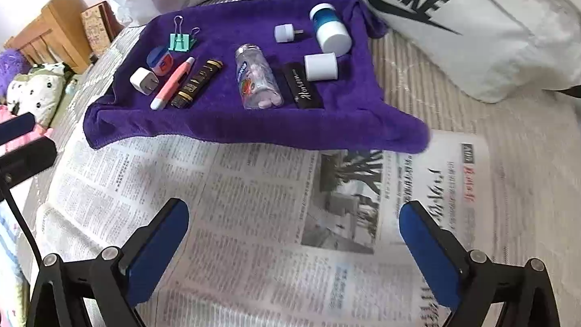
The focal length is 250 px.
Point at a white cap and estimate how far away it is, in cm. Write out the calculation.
Pixel: (321, 66)
Opposite edges: (305, 68), (338, 65)
Span in pixels = √((338 - 305)² + (68 - 65)²) = 33 px
Actual span ≈ 3.4 cm
Depth = focal length · actual span / span in pixels = 250 · 3.4 / 33 = 25.8 cm
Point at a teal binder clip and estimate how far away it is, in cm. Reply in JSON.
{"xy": [183, 40], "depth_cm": 32.0}
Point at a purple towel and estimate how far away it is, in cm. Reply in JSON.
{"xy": [225, 126], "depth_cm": 22.5}
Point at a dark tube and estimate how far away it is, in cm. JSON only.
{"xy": [197, 89], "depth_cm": 27.3}
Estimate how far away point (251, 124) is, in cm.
22.0
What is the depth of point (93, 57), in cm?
53.4
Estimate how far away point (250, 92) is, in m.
0.231
